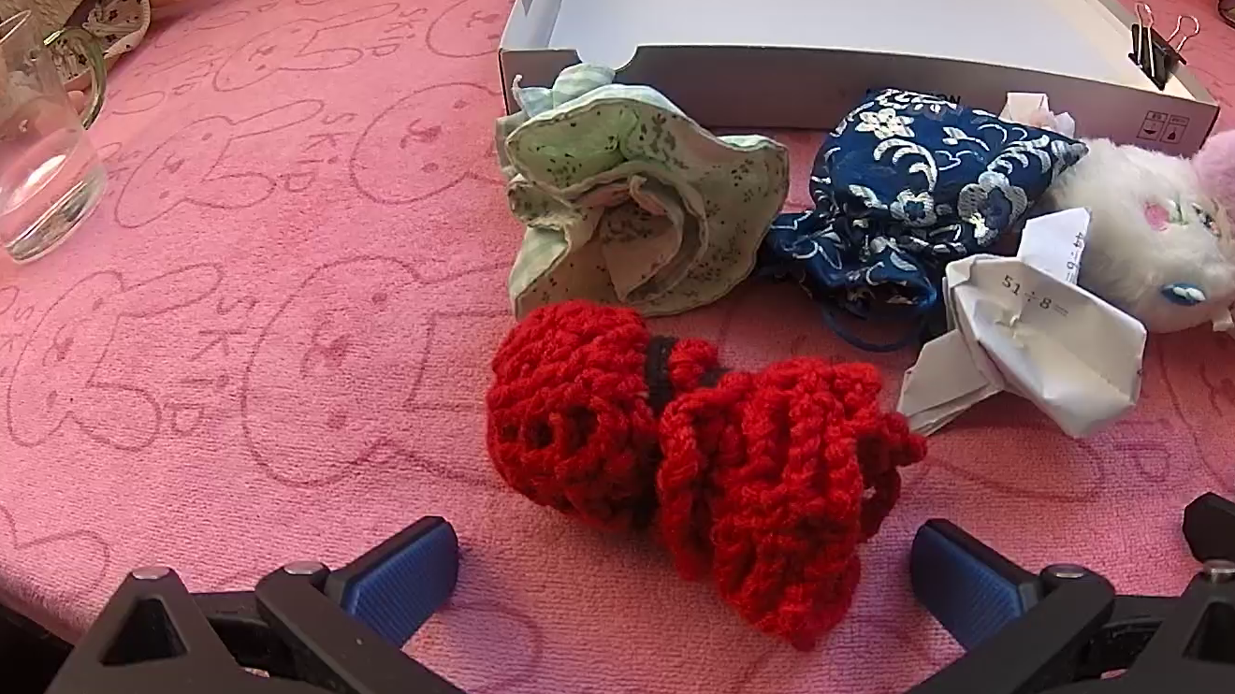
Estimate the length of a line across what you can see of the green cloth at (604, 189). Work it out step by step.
Physical size ≈ 7.0 cm
Opposite edges: (506, 190), (786, 188)
Size in the image = sqrt((786 - 506)^2 + (190 - 188)^2) = 280 px
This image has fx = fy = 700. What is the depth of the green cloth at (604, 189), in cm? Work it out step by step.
Distance = focal length * physical size / size in the image = 700 * 7.0 / 280 = 17.5 cm
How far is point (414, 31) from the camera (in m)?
0.307
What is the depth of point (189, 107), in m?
0.279
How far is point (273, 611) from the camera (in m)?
0.078
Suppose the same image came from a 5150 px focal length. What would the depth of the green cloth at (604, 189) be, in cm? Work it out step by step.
Distance = focal length * physical size / size in the image = 5150 * 7.0 / 280 = 128.8 cm
